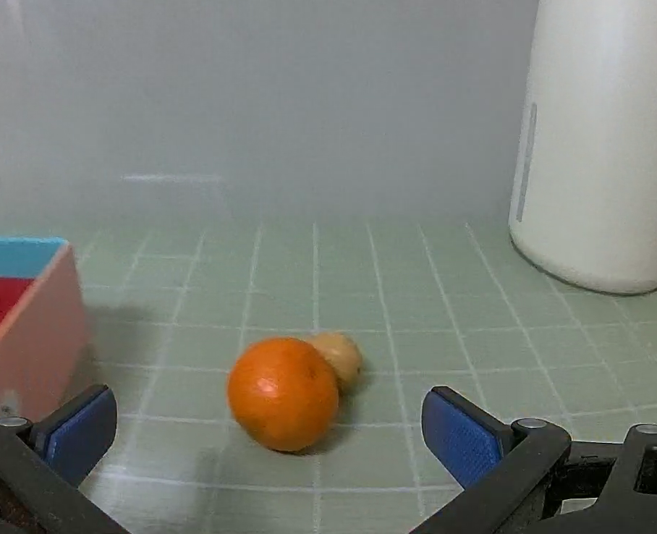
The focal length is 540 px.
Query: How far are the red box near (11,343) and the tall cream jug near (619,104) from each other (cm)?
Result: 30.7 cm
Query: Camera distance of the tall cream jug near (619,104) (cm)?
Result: 25.6 cm
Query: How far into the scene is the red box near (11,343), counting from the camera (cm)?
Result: 16.3 cm
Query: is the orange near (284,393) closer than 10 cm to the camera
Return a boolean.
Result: false
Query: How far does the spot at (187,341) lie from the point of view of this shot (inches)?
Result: 10.0 in
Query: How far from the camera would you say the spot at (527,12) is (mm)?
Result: 349 mm
